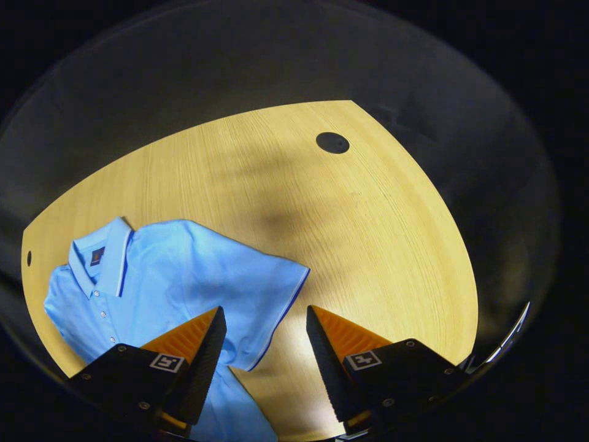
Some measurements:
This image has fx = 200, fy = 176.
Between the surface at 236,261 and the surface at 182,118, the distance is 282 millimeters.
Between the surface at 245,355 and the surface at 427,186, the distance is 374 millimeters.
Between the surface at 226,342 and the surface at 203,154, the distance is 291 millimeters.
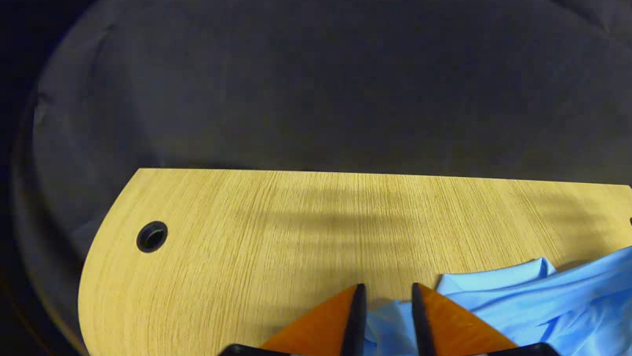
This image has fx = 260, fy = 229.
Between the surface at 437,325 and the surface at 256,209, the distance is 254 millimeters.
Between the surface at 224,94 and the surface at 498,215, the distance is 368 millimeters.
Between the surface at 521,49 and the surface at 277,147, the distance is 297 millimeters.
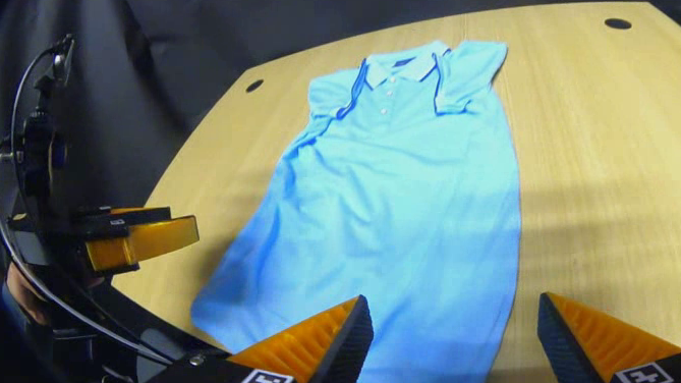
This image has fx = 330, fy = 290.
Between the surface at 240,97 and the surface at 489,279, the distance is 740 millimeters.
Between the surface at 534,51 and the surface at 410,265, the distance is 423 millimeters.
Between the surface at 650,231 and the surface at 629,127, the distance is 150 millimeters.
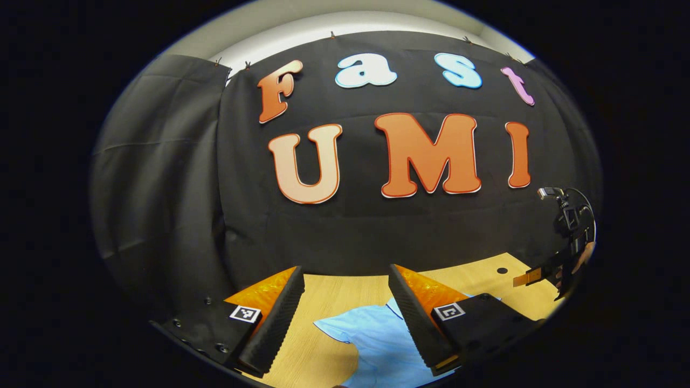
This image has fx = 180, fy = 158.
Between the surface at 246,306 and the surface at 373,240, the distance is 558 millimeters.
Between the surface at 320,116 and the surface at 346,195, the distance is 352 millimeters.
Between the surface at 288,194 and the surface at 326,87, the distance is 518 millimeters.
